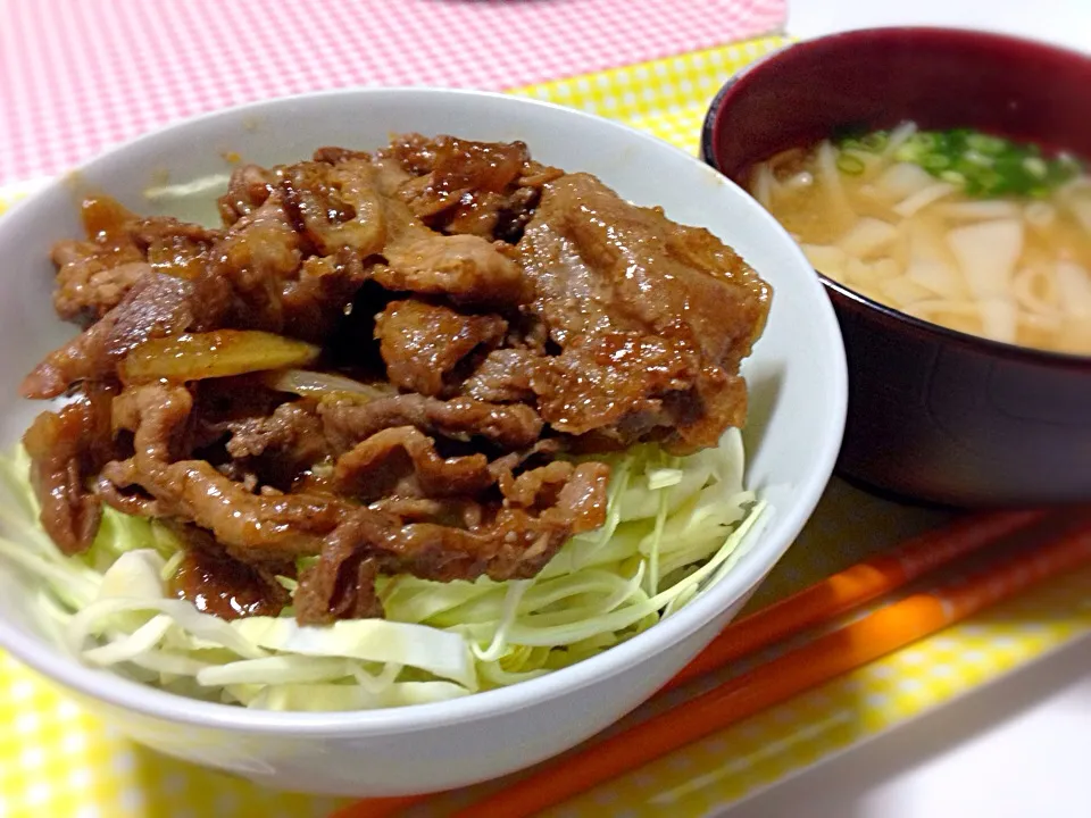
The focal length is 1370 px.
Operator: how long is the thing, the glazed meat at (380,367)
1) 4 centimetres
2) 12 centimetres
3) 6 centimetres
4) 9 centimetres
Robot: 2)
